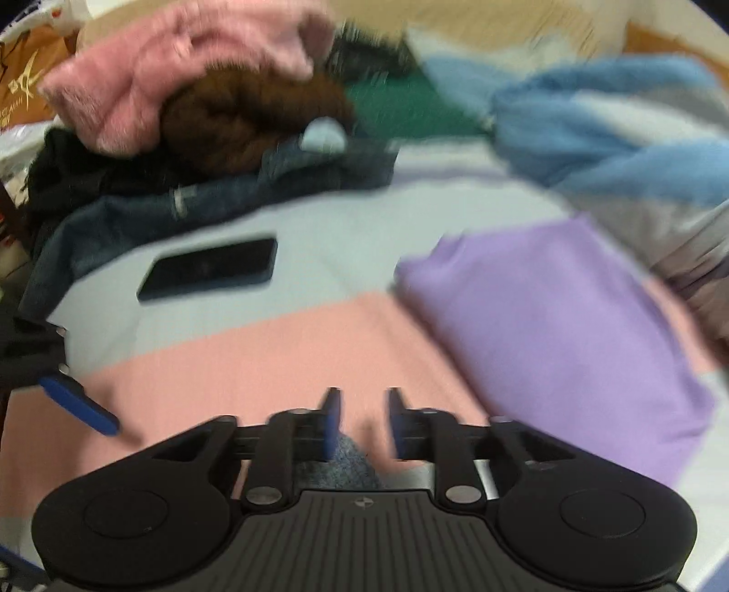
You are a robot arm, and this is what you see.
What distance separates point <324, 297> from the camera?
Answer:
About 28.2 cm.
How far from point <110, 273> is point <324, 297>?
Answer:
My estimate is 30.6 cm.
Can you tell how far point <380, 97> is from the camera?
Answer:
54.6 cm.
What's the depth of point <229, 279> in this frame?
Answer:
Around 30.1 cm.
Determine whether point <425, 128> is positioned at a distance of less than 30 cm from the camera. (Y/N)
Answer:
N.
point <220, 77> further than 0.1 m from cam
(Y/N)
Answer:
Y.
